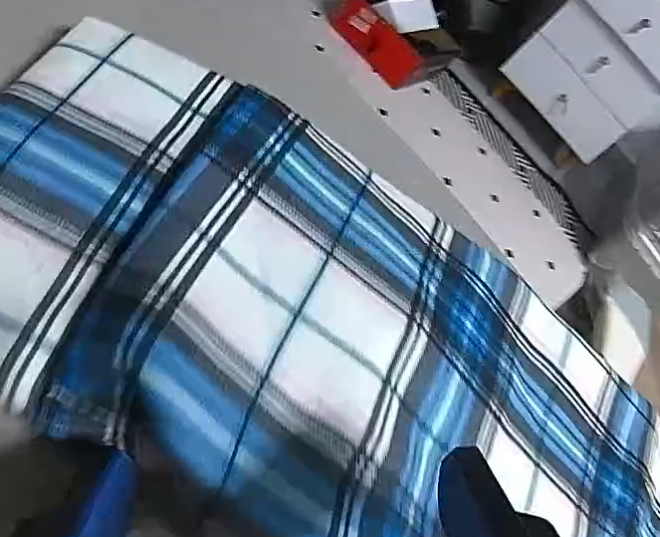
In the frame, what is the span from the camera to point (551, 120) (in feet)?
4.768

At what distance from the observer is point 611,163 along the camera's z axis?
1.554 m

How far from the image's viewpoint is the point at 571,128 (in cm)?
144.0

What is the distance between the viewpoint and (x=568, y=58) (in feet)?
4.458

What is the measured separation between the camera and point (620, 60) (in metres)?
1.296

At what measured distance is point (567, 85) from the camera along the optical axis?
1.394 meters

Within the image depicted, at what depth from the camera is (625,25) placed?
1.250m

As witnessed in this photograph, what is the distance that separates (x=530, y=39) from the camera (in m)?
1.393
